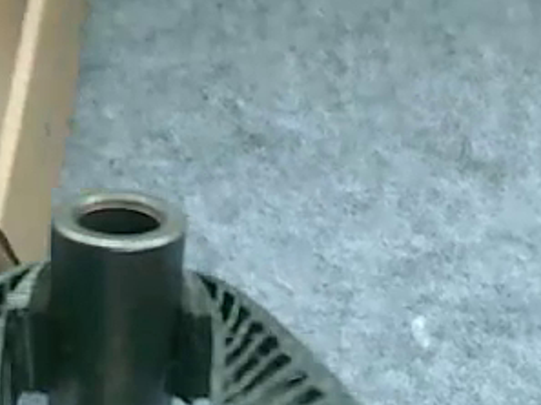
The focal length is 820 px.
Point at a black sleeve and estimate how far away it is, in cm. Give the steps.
Location: (115, 385)
Edge pixels: (51, 327), (174, 333)
Size in the image = √((174 - 51)² + (333 - 327)²) = 123 px
Physical size ≈ 1.7 cm
Distance from the camera = focal length × physical size / size in the image = 820 × 1.7 / 123 = 11.3 cm
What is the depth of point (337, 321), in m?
0.241
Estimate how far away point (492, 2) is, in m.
0.298
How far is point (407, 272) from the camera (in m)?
0.247
